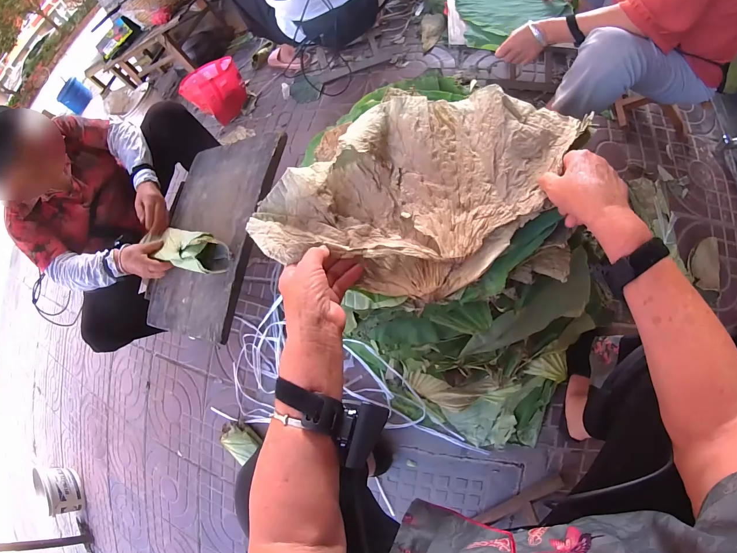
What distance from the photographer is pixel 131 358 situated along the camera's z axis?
1180 millimetres

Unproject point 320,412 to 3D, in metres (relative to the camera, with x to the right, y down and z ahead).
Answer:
(-0.046, 0.122, 0.305)

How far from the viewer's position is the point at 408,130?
1.458 feet

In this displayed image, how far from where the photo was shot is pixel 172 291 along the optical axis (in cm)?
70.4

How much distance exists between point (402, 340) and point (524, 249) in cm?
21.4

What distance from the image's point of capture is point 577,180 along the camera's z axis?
287 millimetres

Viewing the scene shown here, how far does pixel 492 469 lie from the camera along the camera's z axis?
69.7cm

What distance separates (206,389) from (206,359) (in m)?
0.094

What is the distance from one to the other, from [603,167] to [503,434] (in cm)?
60.6

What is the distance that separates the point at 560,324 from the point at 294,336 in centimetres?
60.2

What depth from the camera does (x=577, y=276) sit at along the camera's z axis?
0.500 m

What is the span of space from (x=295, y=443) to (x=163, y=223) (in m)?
0.668

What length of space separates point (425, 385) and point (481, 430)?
17.0cm

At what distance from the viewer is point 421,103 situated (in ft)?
1.452

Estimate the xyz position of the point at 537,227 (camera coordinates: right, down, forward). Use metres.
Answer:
(0.201, -0.060, 0.391)

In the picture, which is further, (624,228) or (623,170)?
(623,170)

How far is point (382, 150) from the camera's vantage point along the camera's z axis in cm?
45.9

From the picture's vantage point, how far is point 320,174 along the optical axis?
470 mm

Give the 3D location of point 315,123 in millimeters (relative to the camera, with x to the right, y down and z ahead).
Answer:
(-189, -520, 1132)

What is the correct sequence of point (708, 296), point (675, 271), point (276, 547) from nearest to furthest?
point (675, 271) < point (276, 547) < point (708, 296)

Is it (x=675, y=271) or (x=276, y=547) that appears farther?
(x=276, y=547)

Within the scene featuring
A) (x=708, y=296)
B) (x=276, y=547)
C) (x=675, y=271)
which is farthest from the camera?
(x=708, y=296)

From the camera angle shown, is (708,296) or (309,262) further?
(708,296)
